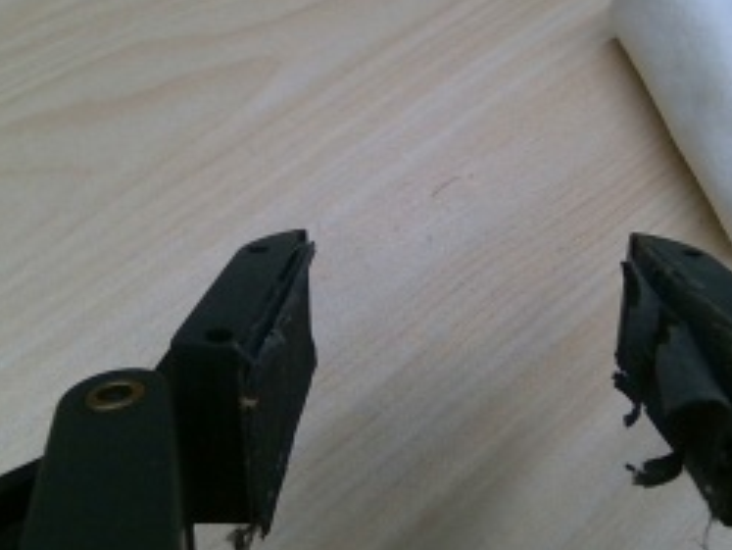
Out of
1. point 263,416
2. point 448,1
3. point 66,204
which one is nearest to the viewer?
point 263,416

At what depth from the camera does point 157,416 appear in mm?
65

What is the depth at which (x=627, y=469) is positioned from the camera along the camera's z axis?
0.394ft

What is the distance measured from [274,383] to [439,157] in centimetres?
9.2

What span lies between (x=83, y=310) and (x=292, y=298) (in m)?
0.070

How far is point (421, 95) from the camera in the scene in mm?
166

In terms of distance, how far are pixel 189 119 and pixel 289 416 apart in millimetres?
100

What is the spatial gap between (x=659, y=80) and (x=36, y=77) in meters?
0.160

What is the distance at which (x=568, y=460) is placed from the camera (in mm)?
121

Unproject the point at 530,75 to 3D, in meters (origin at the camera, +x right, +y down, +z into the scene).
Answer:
(0.045, -0.055, 0.170)

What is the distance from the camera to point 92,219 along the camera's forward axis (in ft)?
0.485

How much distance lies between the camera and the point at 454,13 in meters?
0.182

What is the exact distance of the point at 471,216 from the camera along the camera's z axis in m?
0.148

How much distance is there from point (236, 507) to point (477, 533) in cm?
5.7

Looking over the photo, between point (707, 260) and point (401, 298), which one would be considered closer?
point (707, 260)

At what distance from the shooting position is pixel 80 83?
16.7 cm

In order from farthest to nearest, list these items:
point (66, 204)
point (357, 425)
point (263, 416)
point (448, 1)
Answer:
point (448, 1) → point (66, 204) → point (357, 425) → point (263, 416)

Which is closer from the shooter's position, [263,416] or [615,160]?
[263,416]

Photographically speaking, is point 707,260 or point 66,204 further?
point 66,204

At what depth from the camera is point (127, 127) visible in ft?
0.527

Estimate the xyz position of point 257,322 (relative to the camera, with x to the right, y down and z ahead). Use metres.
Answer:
(-0.012, 0.005, 0.076)

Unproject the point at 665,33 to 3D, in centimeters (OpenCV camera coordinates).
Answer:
(7.6, -6.1, 15.4)
